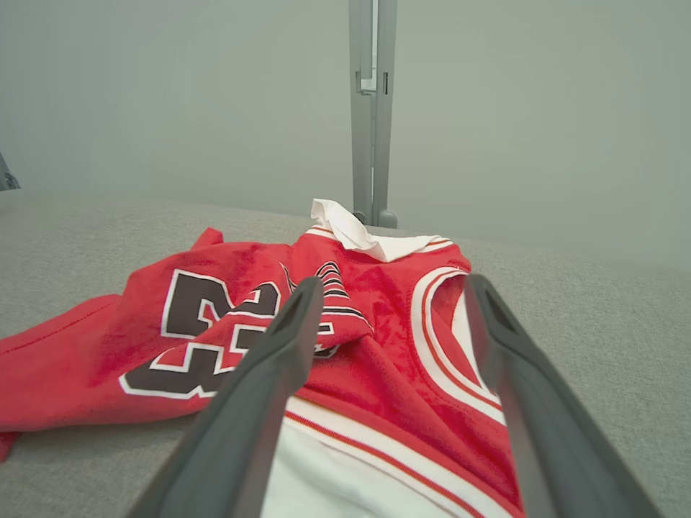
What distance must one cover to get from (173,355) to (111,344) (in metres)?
0.049

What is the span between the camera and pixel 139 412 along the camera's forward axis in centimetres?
20.1

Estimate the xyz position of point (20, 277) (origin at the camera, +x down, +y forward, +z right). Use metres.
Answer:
(0.016, 0.336, -0.291)

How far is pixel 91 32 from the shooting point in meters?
0.663

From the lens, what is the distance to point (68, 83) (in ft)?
2.419

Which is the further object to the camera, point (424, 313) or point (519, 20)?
point (519, 20)

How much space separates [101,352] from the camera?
0.764 ft

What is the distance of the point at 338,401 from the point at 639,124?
58.8 cm

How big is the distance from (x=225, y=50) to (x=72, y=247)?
418 mm

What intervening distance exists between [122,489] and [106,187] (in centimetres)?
85.4

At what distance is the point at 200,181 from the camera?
30.53 inches

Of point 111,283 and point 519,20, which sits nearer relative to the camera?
point 111,283

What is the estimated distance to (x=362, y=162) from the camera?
2.139ft

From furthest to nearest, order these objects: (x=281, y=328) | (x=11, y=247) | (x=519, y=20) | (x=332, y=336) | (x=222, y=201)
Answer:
(x=222, y=201), (x=519, y=20), (x=11, y=247), (x=332, y=336), (x=281, y=328)

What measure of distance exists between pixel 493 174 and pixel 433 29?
245mm

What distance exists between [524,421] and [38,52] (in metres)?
1.015

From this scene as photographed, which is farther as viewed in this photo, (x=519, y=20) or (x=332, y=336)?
(x=519, y=20)

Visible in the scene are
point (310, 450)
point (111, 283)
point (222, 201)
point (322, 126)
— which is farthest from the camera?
point (222, 201)

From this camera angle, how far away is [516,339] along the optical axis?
7.9cm

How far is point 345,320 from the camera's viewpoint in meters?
0.230

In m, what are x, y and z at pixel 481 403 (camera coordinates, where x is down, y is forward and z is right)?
(0.084, 0.197, 0.078)

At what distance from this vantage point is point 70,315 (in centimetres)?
27.5

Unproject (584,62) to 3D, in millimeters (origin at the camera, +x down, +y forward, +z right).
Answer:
(-280, 465, 339)
